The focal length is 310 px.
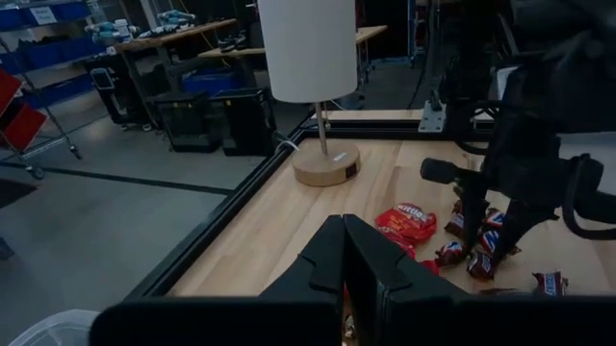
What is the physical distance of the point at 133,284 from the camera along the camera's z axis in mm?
1639

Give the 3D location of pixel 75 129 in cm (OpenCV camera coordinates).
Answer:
(-303.0, -60.3, 398.5)

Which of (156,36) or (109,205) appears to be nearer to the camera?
(109,205)

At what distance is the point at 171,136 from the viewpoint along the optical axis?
10.094ft

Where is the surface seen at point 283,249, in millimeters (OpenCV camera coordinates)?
(-41, 112, 476)

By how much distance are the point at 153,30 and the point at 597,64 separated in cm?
398.0

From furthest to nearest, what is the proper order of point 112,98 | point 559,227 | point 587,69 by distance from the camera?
1. point 112,98
2. point 559,227
3. point 587,69

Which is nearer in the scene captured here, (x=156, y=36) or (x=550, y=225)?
(x=550, y=225)

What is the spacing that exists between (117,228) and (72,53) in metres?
3.03

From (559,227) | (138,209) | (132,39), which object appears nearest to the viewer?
(559,227)

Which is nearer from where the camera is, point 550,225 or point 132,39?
point 550,225

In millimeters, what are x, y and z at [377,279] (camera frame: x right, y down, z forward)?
(14, 22, 65)

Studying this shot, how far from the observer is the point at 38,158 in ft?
11.30

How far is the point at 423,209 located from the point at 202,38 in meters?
3.77

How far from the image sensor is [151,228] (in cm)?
205.2

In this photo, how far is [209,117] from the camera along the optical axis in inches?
113.04

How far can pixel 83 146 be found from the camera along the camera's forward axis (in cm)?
368.6

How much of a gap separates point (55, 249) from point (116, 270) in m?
0.64

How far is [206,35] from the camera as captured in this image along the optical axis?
3.57 m

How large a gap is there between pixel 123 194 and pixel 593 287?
9.361 feet

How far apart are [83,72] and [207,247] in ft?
15.67

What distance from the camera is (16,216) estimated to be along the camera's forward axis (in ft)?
8.13

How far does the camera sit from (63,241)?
209.2 cm
